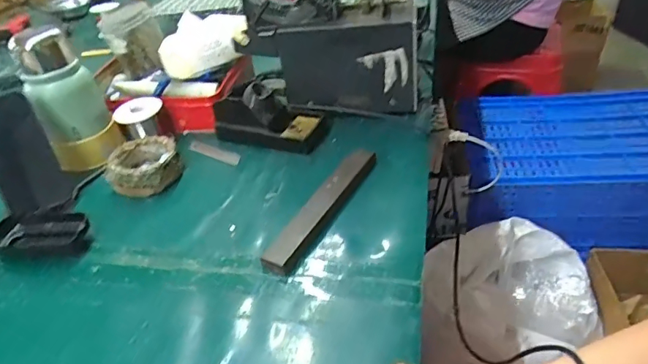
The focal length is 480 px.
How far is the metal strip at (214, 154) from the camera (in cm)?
68.2
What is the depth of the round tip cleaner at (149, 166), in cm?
63.7
